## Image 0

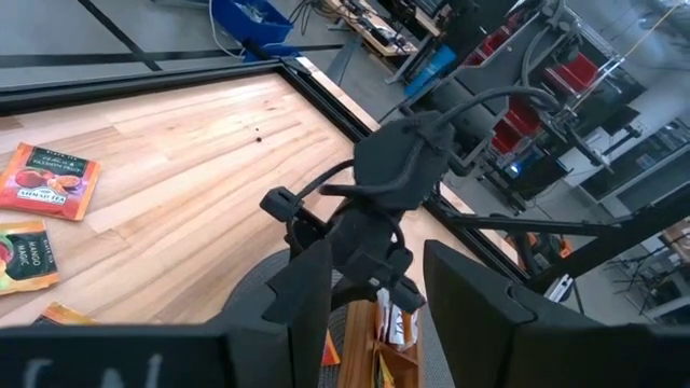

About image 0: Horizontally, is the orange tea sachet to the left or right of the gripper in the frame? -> Left.
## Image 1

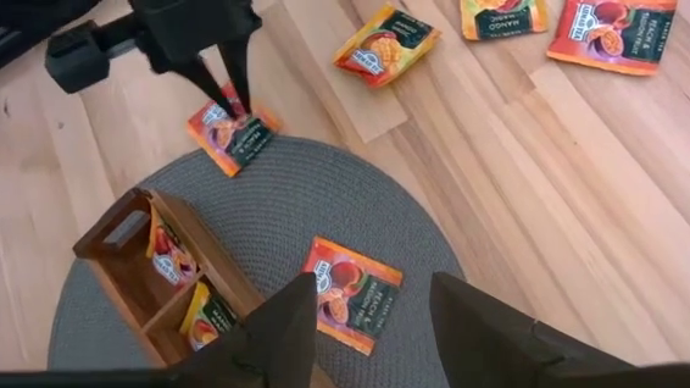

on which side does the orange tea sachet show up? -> Right.
